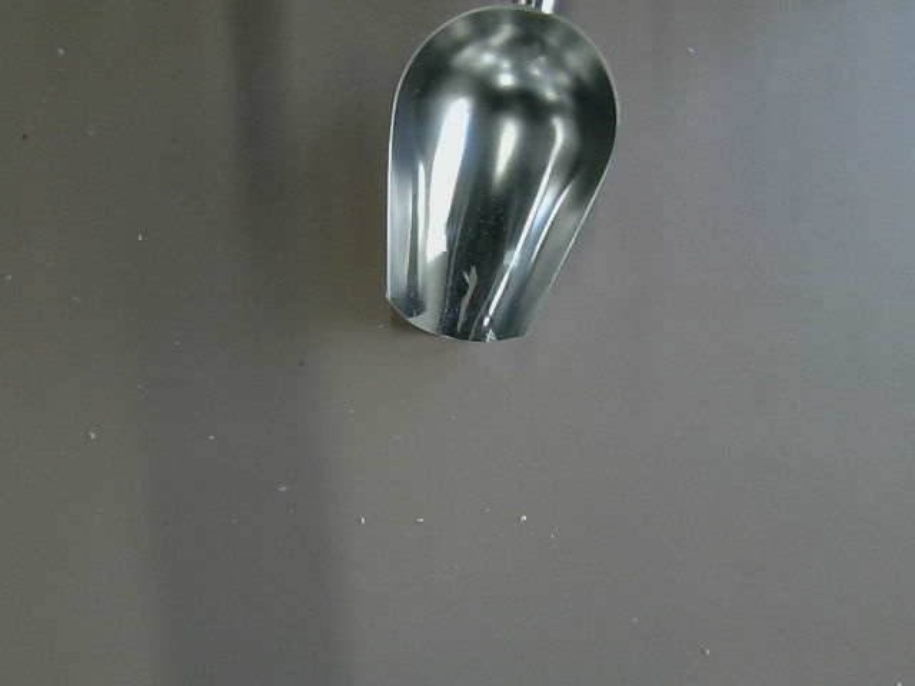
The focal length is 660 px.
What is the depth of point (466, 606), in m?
0.337
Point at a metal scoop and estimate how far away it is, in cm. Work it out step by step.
Position in the image: (501, 186)
Edges: (388, 164), (602, 176)
Span in pixels = √((602 − 388)² + (176 − 164)²) = 214 px
Real span ≈ 9.5 cm
Distance from the camera = focal length × real span ÷ span in pixels = 660 × 9.5 ÷ 214 = 29.3 cm
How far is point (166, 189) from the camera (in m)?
0.315
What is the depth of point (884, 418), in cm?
34.1
